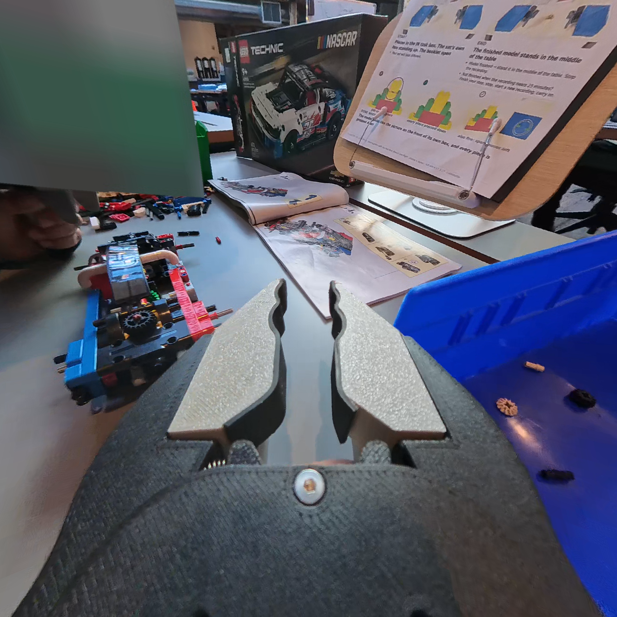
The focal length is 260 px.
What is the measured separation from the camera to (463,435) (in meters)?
0.063

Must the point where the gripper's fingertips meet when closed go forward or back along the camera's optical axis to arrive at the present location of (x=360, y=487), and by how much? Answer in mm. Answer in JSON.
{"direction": "back", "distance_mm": 103}

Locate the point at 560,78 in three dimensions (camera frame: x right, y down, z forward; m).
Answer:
(0.268, -0.244, 0.275)

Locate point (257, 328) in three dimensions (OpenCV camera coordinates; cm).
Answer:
(-1.9, 0.8, 9.8)

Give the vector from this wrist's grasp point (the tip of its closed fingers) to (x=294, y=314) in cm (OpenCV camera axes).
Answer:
(-1.4, 2.0, 11.4)

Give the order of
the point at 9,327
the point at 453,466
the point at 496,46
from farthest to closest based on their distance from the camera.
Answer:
the point at 496,46 > the point at 9,327 > the point at 453,466

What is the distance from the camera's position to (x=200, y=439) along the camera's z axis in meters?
0.062

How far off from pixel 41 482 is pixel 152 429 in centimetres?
17.0

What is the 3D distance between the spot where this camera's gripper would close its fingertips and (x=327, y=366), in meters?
0.092

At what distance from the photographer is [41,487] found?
0.502 ft

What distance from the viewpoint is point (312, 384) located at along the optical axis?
20.5 centimetres

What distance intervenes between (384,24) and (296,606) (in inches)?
26.76

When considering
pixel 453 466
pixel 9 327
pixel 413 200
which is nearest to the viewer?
pixel 453 466

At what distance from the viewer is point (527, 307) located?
180 mm

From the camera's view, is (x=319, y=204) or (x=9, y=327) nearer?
(x=9, y=327)

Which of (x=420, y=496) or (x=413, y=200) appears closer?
(x=420, y=496)

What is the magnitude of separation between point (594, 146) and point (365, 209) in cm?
144.2

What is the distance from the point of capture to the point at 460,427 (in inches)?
2.54

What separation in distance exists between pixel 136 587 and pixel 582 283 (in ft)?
0.937

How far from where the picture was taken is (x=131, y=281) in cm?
20.1

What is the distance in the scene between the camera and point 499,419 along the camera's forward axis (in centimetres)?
18.1

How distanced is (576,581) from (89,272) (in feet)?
0.969

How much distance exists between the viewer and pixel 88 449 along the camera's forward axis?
0.169m

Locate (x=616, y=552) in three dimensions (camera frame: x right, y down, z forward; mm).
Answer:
(154, 122, 130)

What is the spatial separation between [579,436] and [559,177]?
0.868ft

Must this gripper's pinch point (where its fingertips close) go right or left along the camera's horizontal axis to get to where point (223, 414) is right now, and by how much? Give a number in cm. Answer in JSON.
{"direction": "left", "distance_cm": 2.2}
